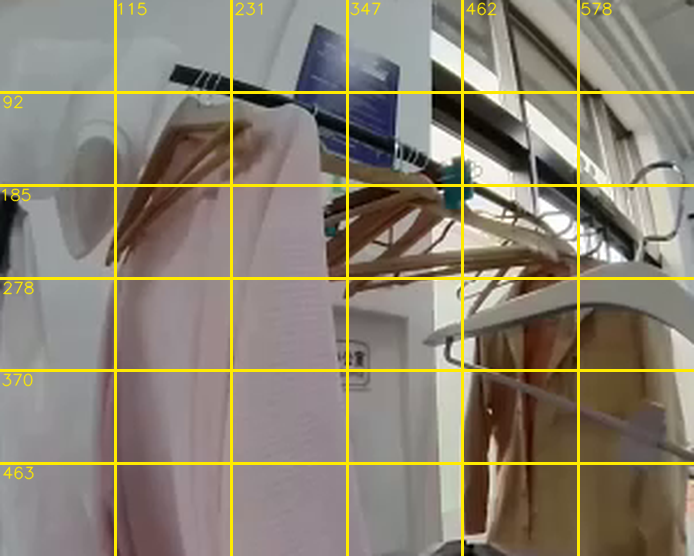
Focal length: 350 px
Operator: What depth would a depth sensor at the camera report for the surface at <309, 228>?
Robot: around 25.2cm
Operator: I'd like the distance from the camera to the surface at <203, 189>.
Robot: around 36.4cm
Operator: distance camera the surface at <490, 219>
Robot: around 50.4cm
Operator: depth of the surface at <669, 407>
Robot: around 38.4cm
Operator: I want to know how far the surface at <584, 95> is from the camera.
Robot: around 297.8cm
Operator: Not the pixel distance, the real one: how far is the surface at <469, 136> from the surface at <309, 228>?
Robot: around 172.9cm
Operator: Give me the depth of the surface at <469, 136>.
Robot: around 170.9cm
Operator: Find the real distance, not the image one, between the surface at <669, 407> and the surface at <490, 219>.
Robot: around 45.0cm
